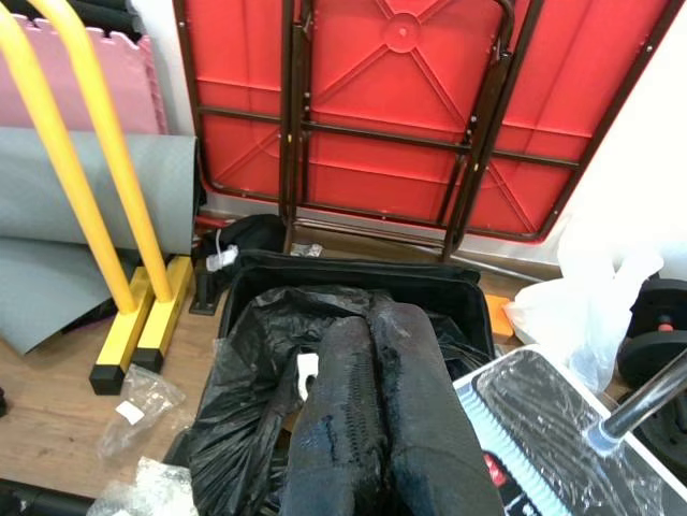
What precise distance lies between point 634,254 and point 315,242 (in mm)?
764

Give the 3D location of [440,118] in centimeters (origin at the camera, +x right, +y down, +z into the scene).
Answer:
(17.8, -27.9, 88.4)

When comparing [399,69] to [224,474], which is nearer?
[224,474]

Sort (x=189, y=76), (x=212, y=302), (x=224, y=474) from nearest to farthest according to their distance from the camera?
(x=224, y=474), (x=189, y=76), (x=212, y=302)

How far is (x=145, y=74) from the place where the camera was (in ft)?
2.95

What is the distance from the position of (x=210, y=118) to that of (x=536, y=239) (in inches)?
31.72

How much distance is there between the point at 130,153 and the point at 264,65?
1.066 feet

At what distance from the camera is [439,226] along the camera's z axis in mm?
1042

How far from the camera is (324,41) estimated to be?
81.0 centimetres

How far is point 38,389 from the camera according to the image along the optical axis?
2.944ft

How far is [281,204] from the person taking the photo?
1.00 meters

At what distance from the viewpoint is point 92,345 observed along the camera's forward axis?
3.215 ft

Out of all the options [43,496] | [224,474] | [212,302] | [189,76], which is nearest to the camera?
[224,474]

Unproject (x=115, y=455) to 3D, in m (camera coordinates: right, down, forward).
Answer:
(-0.448, 0.374, 0.808)

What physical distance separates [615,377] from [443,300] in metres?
0.53

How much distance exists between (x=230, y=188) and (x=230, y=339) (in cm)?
46.8

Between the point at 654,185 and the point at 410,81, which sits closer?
the point at 410,81

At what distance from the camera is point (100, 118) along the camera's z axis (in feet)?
2.31

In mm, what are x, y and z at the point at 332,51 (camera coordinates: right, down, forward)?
(-40, -389, 821)

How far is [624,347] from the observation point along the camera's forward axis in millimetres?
991

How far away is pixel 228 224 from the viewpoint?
1.19 m

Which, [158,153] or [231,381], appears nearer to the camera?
[231,381]

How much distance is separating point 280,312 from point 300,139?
36.6 cm
